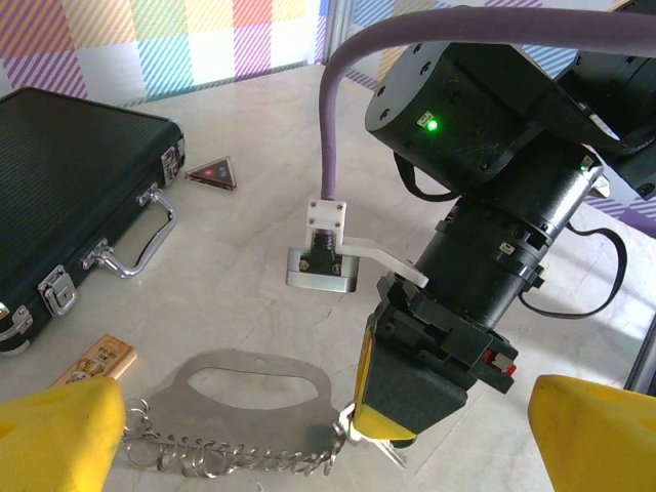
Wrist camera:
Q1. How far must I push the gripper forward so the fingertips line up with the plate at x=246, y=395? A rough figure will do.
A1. around 165 millimetres

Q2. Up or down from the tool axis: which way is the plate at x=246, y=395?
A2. down

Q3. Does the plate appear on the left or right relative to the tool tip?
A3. left

